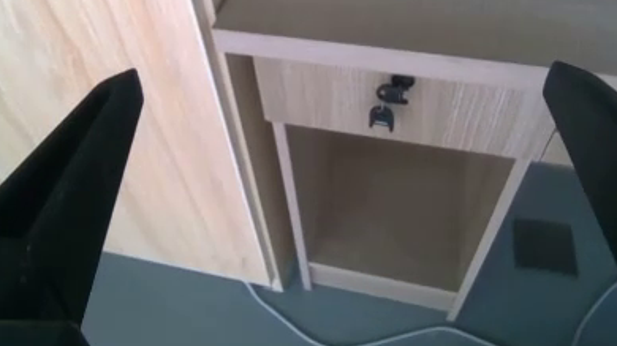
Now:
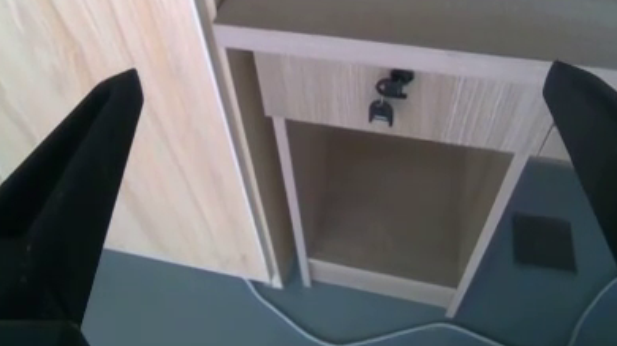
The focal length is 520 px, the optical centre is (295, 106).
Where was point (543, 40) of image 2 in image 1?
[545, 45]
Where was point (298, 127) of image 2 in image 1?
[298, 132]
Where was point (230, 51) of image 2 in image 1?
[229, 56]
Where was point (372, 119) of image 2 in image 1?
[372, 124]
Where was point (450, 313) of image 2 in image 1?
[451, 317]
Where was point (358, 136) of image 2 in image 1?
[358, 141]
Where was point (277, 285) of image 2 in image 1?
[277, 288]
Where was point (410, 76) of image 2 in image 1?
[411, 82]
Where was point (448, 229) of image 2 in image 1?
[449, 233]
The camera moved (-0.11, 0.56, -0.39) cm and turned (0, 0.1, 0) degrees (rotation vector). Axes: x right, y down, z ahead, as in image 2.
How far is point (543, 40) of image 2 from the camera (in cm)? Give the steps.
Same point in image 1: (545, 45)
Lens distortion: small
Without the rotation = (545, 45) rotated by (0, -0.1, 0) degrees = (544, 45)
Shift in y = 45 - 40 = 5 px, too small to triangulate
Depth ~ 43.4 cm
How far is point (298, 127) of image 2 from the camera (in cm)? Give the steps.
Same point in image 1: (298, 132)
Lens distortion: small
Without the rotation = (298, 132) rotated by (0, -0.1, 0) degrees = (297, 132)
Shift in y = 132 - 127 = 5 px, too small to triangulate
Depth ~ 66.8 cm
